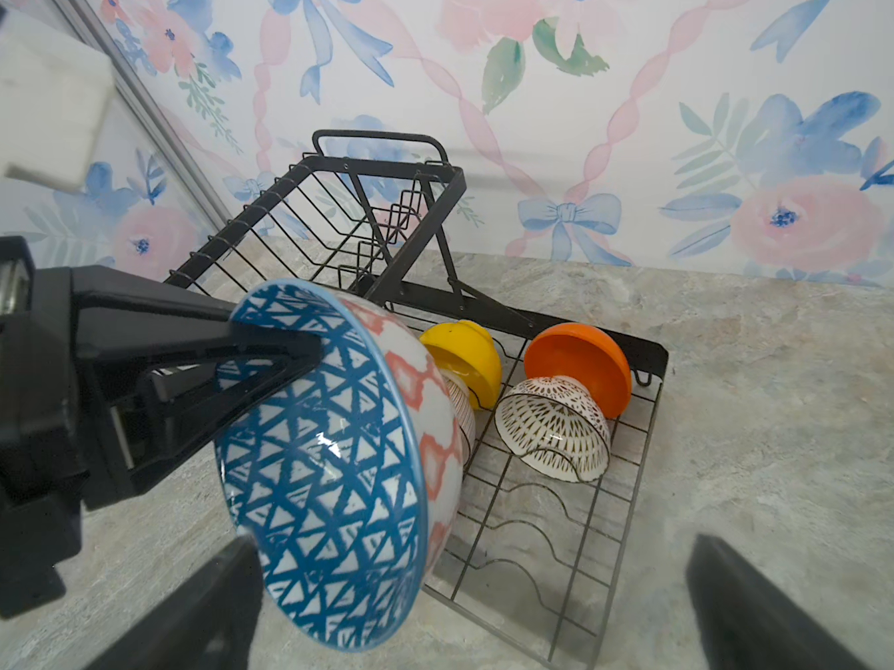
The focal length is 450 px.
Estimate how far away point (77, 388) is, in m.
0.126
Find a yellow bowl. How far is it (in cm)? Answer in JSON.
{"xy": [459, 342], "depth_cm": 45.8}
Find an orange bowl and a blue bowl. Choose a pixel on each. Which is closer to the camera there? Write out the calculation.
Orange bowl: at (574, 350), depth ≈ 45.1 cm
Blue bowl: at (317, 459), depth ≈ 20.1 cm
Compare the depths: 20.1 < 45.1
Answer: blue bowl
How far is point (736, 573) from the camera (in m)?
0.080
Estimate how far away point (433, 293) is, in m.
0.586
